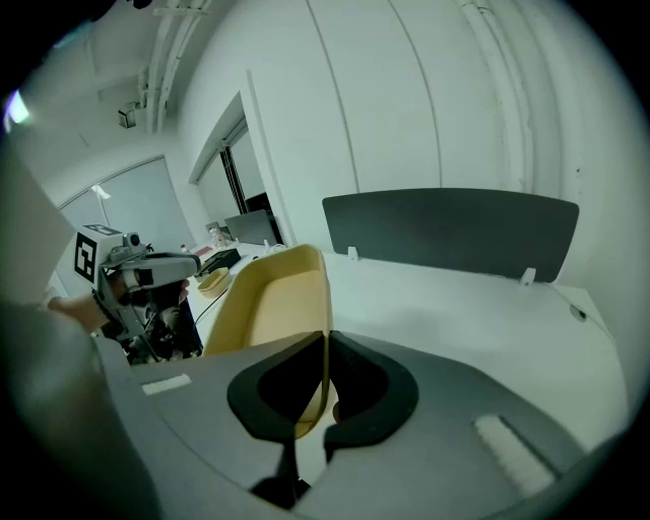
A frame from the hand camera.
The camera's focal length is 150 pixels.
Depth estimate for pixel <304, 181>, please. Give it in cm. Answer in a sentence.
Pixel <304, 181> is at a depth of 69.4 centimetres.
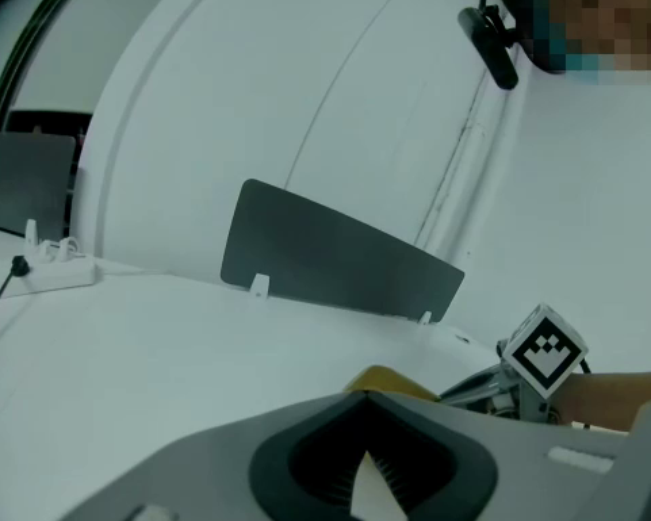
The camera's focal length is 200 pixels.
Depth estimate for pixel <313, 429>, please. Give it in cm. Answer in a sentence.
Pixel <313, 429> is at a depth of 5.5 centimetres.
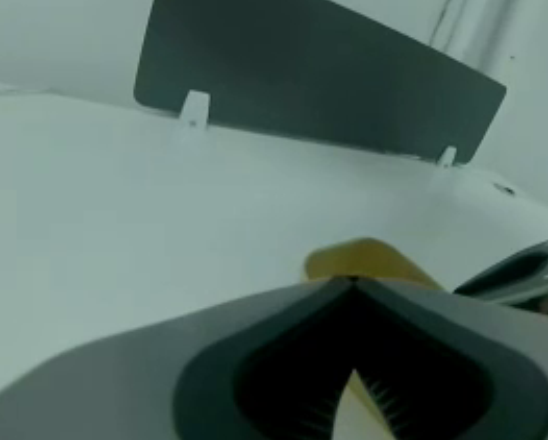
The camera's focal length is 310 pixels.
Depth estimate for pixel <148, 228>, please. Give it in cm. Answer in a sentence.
Pixel <148, 228> is at a depth of 30.2 centimetres.
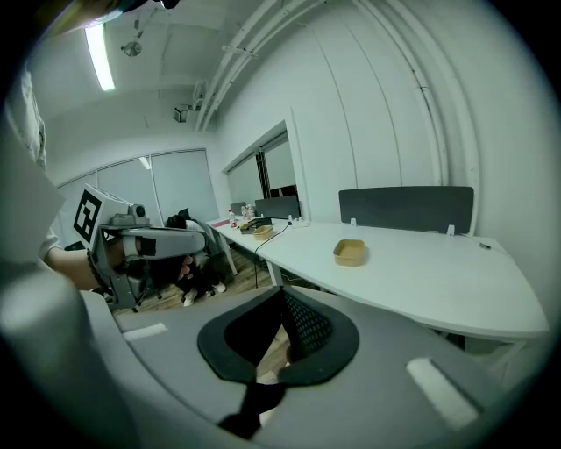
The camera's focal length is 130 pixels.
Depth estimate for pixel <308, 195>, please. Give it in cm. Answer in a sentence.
Pixel <308, 195> is at a depth of 122.2 centimetres.
